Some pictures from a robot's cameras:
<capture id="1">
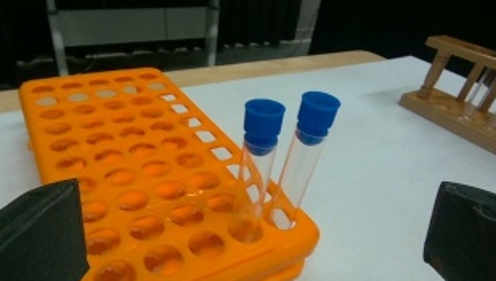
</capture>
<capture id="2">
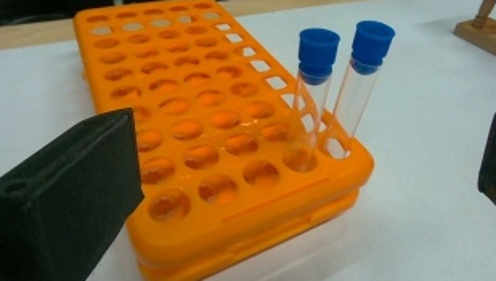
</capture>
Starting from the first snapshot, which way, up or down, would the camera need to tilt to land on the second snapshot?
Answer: down
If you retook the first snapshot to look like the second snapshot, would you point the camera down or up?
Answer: down
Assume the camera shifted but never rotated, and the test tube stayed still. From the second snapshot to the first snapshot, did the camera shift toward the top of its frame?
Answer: yes
